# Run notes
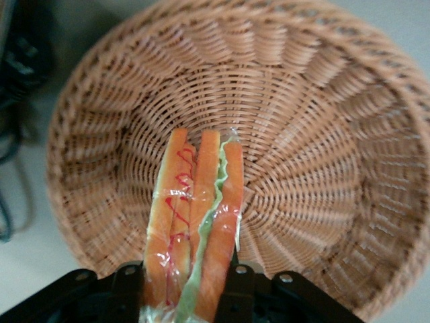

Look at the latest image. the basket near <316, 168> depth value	22 centimeters
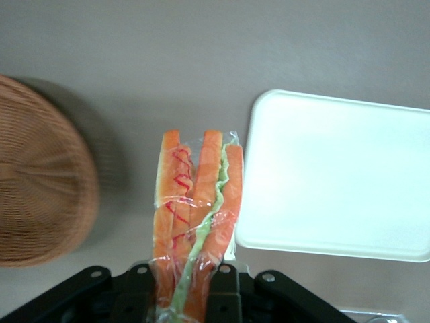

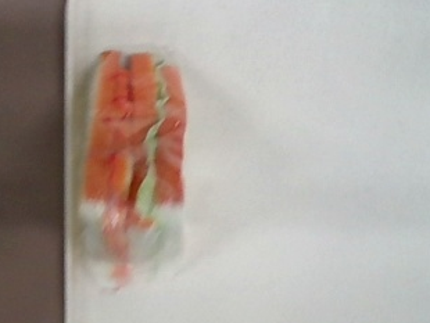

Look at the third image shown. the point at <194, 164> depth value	33 centimeters
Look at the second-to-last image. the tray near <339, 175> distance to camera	42 centimeters
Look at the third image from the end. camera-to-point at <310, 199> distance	23 centimeters
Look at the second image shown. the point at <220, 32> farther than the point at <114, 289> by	25 centimeters
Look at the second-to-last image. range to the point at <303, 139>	40 centimeters
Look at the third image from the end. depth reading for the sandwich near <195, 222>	13 centimeters
